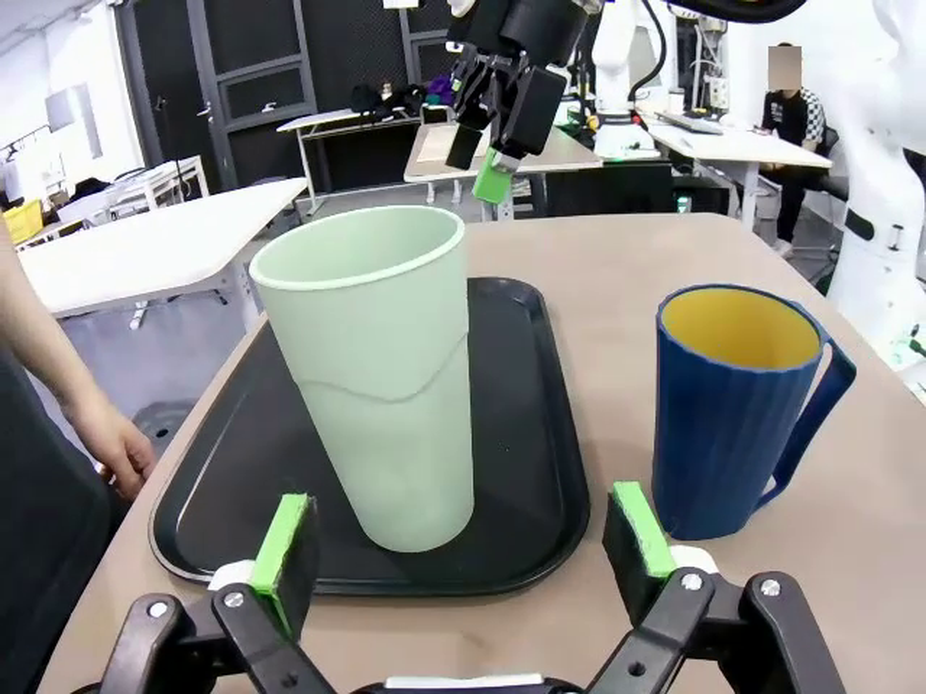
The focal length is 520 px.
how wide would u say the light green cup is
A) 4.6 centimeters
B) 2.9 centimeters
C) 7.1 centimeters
C)
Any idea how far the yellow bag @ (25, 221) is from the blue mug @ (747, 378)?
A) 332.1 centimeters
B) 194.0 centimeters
A)
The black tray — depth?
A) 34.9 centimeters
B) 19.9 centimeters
A)
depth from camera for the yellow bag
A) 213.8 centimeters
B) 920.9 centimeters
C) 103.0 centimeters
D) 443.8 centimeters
A)
